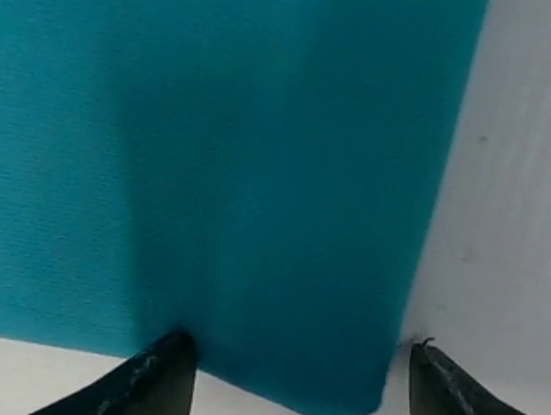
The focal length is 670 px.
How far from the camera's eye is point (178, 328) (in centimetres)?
15.2

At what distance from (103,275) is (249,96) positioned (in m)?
0.053

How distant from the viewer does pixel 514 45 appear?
0.125 metres

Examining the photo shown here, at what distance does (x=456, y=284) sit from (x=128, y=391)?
0.235 feet

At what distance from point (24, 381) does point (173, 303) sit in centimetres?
5.3

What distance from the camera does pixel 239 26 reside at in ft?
0.428

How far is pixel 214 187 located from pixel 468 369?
6.9cm

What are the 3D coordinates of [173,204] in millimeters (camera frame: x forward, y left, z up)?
(144, 21, 0)

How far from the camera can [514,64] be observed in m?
0.126

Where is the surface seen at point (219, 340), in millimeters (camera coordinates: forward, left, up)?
(152, 13, -30)

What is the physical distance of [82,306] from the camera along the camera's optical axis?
156mm

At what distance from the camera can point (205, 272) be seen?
0.485 ft

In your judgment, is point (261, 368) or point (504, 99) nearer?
point (504, 99)

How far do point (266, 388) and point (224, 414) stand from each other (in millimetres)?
18

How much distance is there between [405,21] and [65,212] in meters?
0.081

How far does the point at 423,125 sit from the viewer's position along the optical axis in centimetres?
13.0

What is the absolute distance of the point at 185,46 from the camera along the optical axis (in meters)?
0.134

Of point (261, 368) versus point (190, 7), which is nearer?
point (190, 7)

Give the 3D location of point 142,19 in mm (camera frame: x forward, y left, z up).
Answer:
(134, 25, 35)

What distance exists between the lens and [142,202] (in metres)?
0.146
